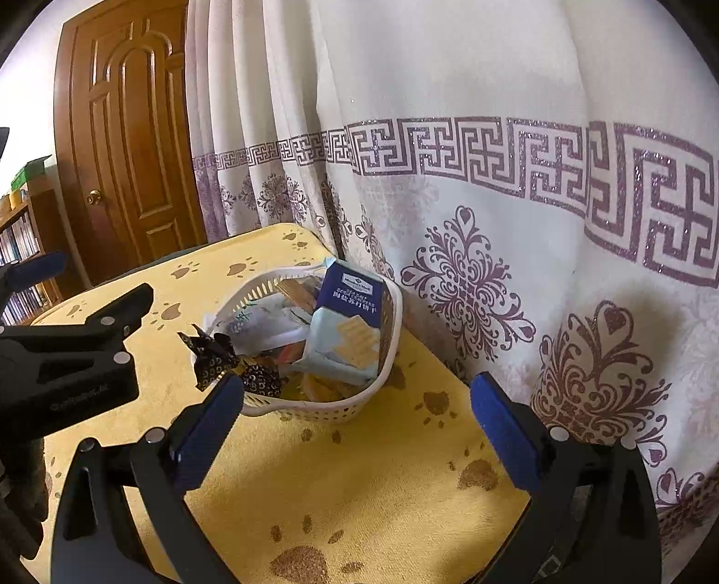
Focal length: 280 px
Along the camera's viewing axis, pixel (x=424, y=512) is 143 mm out.
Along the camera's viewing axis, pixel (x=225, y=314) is 250 mm out.
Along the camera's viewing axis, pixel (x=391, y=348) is 198 mm out.
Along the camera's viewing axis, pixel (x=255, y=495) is 163 mm out.
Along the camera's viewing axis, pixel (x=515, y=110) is 121 mm out.
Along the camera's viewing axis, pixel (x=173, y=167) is 1004 mm out.
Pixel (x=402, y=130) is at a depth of 203 mm.
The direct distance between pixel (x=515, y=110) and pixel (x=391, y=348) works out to 179 mm.
